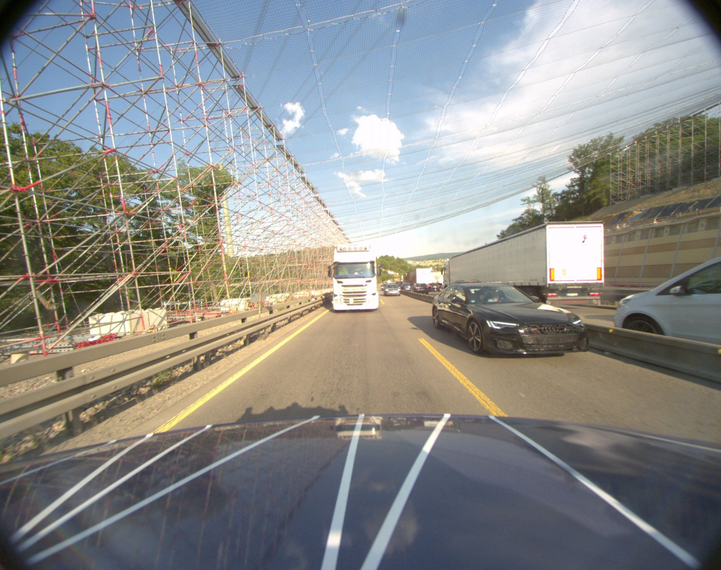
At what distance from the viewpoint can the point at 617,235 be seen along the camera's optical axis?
56007 millimetres

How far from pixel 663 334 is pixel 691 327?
1.41 ft

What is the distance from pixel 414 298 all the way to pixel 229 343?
20.5 metres

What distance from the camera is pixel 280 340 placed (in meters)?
7.79

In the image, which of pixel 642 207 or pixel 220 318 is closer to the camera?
pixel 220 318

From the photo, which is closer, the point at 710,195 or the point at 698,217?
the point at 698,217

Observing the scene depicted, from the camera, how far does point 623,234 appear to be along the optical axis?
179 ft

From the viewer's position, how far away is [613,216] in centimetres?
7068

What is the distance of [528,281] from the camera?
13.0 meters

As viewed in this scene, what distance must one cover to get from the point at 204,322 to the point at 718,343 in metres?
16.8

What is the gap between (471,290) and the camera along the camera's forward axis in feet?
24.8

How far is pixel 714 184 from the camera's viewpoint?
53.6 metres

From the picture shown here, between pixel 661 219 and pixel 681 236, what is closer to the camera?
pixel 681 236

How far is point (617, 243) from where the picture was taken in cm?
5538

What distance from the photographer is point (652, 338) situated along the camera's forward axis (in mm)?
4893

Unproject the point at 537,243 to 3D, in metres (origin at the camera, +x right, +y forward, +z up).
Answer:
(8.55, 12.34, 2.18)

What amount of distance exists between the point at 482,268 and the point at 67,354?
20588 millimetres

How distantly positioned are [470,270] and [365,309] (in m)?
11.4

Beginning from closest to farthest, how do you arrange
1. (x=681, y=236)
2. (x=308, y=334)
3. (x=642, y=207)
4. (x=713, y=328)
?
(x=713, y=328) < (x=308, y=334) < (x=681, y=236) < (x=642, y=207)

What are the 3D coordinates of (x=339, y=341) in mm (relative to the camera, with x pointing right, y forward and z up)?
(-660, 7372, -1570)

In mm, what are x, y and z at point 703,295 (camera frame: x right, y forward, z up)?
(5679, 4205, -121)

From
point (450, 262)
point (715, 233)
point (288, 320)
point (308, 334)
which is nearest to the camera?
point (308, 334)

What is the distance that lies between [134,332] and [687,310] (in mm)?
15030
